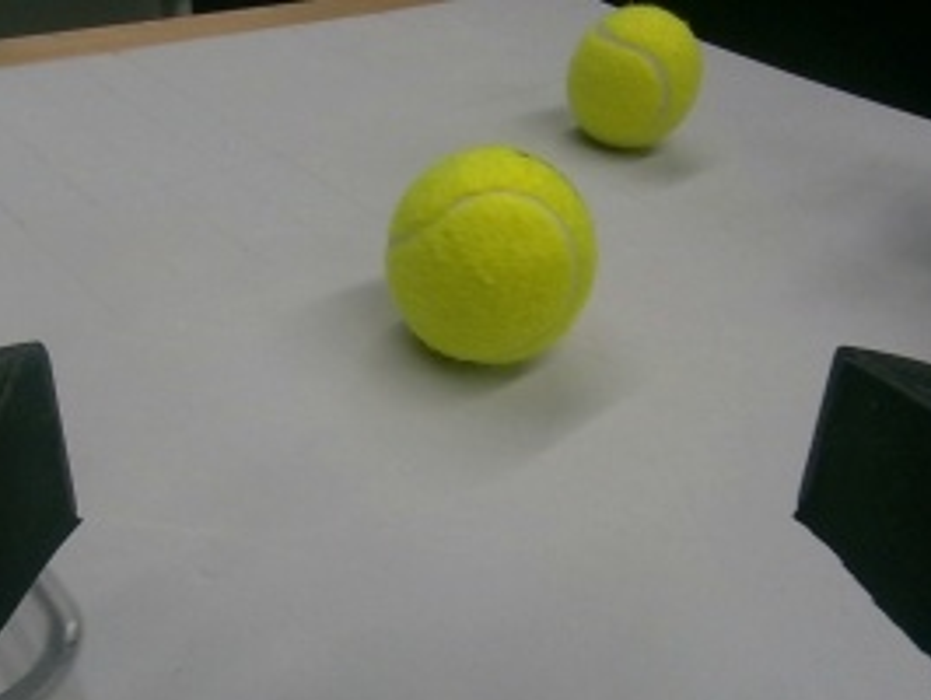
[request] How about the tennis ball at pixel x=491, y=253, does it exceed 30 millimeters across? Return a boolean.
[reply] True
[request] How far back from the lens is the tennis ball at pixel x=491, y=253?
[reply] 210 millimeters.
